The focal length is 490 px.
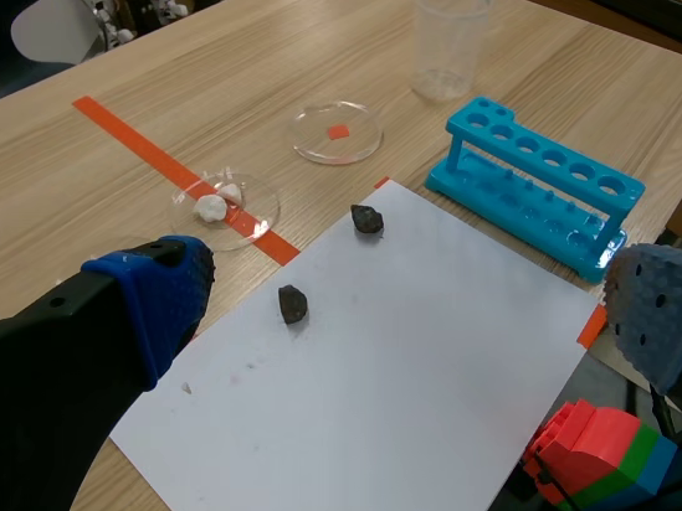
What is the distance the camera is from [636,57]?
0.581 metres

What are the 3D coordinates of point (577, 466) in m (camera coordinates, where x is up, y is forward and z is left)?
(-0.119, 0.267, -0.132)

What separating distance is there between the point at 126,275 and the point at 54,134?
480 mm

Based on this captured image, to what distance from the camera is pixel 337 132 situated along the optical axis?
1.594 feet

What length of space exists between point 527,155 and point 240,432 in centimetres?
27.5

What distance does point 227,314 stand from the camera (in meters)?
0.356

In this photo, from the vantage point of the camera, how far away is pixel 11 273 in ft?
1.246

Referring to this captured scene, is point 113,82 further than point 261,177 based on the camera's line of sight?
Yes

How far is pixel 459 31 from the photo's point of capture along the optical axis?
1.490 ft

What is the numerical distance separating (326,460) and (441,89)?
388 mm

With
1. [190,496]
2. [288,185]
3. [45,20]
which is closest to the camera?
[190,496]

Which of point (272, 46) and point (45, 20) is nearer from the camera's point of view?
point (272, 46)

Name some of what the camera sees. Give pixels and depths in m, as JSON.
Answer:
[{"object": "white paper sheet", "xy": [375, 360], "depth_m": 0.332}]

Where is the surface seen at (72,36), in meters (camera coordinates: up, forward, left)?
(0.779, 1.743, 0.951)

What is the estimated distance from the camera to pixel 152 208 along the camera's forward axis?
0.423 meters

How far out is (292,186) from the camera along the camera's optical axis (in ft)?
1.441

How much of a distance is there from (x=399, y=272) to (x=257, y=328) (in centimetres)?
11.5

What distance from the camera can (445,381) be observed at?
323 millimetres
